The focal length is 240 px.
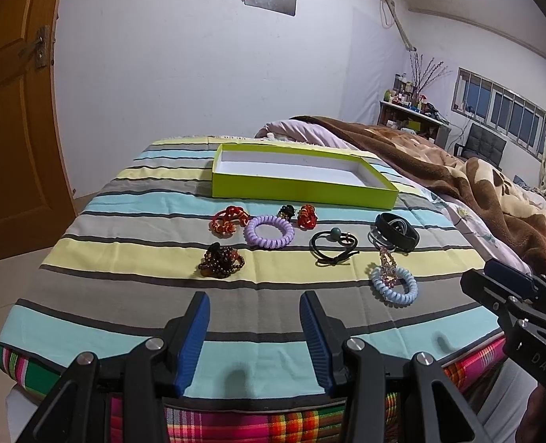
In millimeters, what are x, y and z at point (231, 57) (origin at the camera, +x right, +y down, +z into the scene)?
(-223, -986, 1194)

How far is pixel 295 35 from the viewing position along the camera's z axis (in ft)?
4.320

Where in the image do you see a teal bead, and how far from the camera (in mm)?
[335, 233], 269 mm

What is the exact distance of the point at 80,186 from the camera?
1049 mm

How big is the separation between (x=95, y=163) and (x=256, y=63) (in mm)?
1129

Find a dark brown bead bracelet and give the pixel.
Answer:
[220, 265]

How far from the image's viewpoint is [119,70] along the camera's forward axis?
0.879 meters

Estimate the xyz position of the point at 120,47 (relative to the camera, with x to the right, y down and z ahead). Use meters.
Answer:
(-0.741, -0.908, 0.811)

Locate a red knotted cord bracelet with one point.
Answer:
[227,220]

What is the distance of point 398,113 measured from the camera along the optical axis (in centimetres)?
223.6

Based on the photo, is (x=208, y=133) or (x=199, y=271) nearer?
(x=199, y=271)

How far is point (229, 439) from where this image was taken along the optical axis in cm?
9.4

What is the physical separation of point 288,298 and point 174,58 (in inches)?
53.88

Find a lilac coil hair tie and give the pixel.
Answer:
(269, 231)

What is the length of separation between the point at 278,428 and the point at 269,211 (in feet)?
0.782

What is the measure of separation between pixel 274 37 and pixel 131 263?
1642mm

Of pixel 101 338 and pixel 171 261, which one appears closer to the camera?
pixel 101 338

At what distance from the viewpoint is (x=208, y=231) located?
0.254 meters

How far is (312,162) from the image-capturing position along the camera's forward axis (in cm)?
45.8

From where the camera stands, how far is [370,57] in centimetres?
179.3

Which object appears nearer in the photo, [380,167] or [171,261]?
[171,261]
